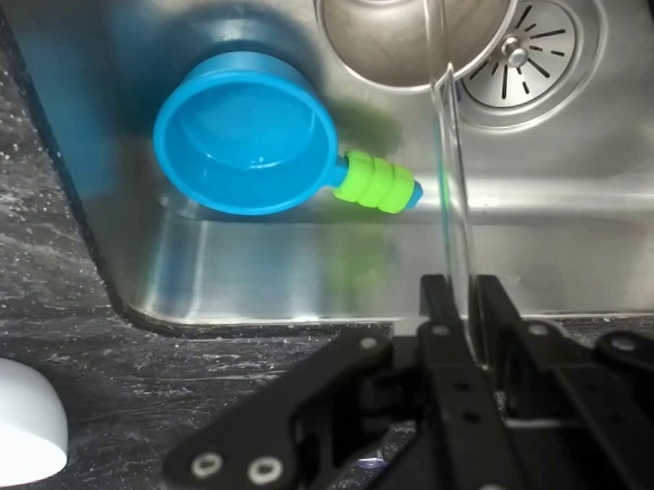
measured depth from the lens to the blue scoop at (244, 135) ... 38 cm
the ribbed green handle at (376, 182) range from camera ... 36 cm
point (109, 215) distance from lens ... 29 cm
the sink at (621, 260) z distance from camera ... 42 cm
